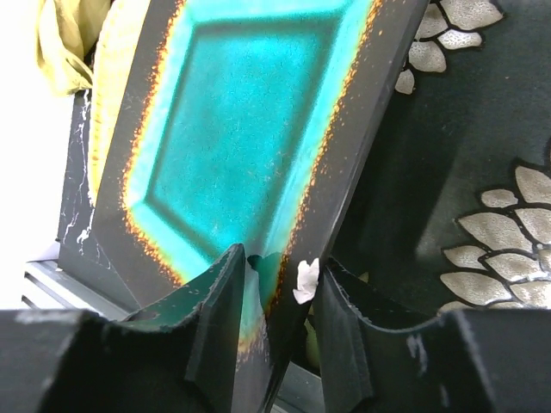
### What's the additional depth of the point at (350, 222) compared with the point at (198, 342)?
Just about 9.2 cm.

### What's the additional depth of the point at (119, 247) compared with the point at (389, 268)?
Just about 7.2 cm.

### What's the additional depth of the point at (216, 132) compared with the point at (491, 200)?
Just about 5.1 cm.

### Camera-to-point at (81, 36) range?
Its depth is about 30.5 cm.

